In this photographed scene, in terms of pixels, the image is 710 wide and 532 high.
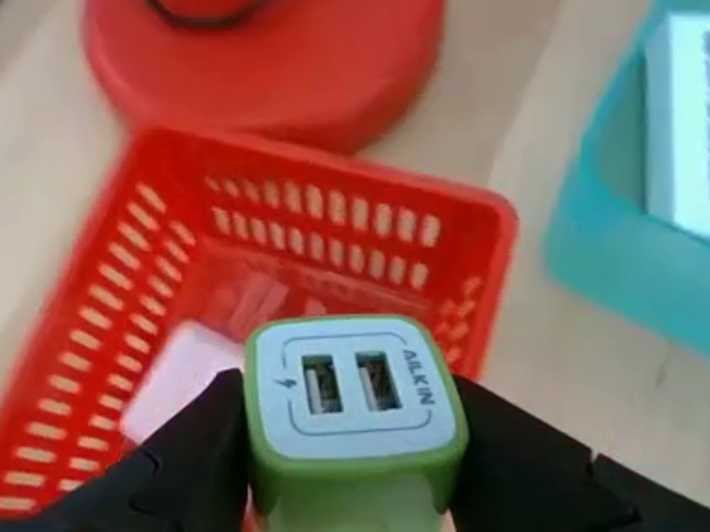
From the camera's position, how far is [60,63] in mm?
244

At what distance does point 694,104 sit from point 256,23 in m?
0.151

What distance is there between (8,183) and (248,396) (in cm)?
19.2

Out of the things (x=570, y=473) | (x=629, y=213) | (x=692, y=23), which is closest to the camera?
(x=570, y=473)

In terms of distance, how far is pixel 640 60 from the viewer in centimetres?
24.0

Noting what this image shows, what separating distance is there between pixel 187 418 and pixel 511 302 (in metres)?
0.149

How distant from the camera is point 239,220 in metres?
0.194

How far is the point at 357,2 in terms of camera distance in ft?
0.727

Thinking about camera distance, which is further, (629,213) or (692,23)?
(692,23)

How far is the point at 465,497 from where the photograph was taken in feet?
0.292

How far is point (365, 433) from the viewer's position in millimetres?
79

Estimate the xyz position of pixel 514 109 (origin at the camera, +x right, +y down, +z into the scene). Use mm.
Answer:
(59, -58, 237)

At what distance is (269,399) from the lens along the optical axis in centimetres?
8.2

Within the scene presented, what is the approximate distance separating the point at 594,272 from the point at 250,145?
0.357 feet

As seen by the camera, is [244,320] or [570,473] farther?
[244,320]

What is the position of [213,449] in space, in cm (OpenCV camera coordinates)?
(-1.8, 2.3, 7.2)

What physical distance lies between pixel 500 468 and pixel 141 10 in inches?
8.38

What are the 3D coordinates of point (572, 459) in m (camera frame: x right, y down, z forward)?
(0.025, 0.023, 0.073)

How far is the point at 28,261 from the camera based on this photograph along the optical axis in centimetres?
20.9

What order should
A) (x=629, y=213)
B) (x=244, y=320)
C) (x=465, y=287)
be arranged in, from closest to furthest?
(x=629, y=213), (x=465, y=287), (x=244, y=320)

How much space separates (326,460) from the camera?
0.249 feet

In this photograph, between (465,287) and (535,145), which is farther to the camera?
(535,145)

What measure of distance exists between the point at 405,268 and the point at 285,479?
12.3cm
